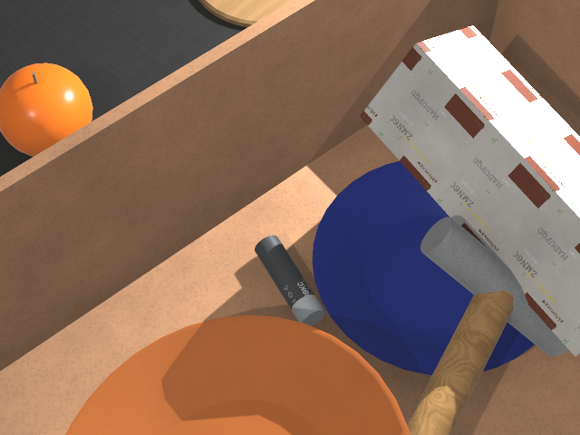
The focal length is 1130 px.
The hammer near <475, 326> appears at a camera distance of 26.2 in.
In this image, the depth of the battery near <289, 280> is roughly 29.1 in.
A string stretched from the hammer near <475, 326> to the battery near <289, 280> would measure 5.3 in.
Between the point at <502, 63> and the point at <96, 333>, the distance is 12.4 in.
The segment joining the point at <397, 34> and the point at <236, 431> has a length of 11.4 in.
